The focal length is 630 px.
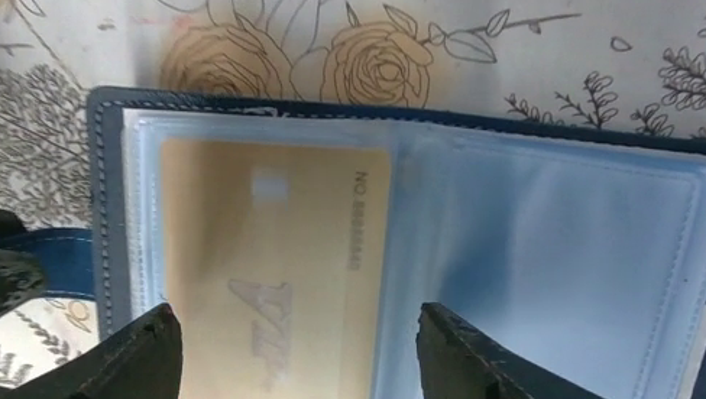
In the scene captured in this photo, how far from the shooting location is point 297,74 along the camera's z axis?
15.7cm

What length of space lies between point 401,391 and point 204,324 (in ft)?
0.174

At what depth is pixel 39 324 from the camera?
20.5cm

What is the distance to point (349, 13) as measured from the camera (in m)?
0.150

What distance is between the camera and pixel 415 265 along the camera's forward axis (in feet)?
0.487

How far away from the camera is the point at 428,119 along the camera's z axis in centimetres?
15.1

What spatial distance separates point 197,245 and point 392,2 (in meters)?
0.073

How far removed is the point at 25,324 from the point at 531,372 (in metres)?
0.178

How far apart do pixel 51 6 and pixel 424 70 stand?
105 mm

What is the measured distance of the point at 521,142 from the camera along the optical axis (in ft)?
0.456

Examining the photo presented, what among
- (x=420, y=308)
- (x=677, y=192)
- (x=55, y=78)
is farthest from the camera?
(x=55, y=78)

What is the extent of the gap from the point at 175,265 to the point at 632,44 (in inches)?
4.48

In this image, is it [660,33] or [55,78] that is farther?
[55,78]

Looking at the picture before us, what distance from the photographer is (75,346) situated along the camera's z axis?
203 millimetres

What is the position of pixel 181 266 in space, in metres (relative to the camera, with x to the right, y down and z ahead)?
(-0.043, 0.017, 0.153)

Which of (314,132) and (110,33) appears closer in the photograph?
(314,132)

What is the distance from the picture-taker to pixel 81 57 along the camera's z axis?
17.2 centimetres

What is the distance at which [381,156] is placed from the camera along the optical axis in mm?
142

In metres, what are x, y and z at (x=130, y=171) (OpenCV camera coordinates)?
(-0.054, -0.007, 0.148)

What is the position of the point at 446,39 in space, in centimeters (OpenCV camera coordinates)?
(2.1, -3.6, 14.6)

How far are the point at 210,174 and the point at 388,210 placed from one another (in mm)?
42

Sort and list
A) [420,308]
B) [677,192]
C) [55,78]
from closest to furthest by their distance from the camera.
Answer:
[677,192]
[420,308]
[55,78]
